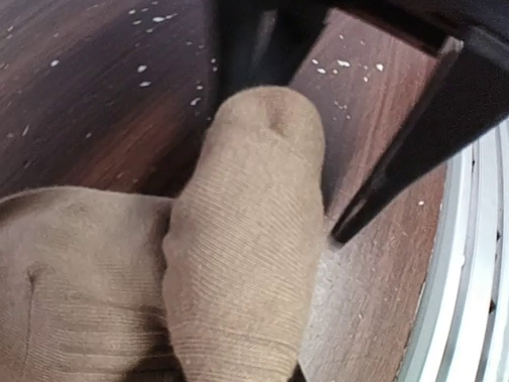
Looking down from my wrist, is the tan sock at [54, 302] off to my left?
yes
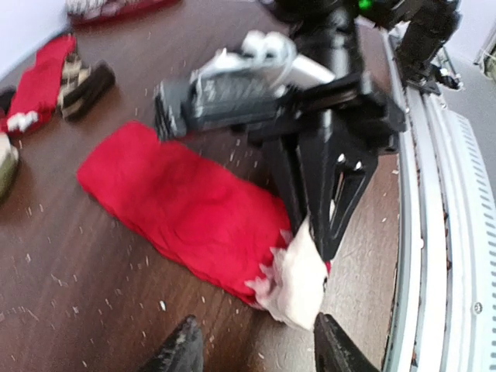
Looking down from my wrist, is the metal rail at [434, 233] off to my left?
no
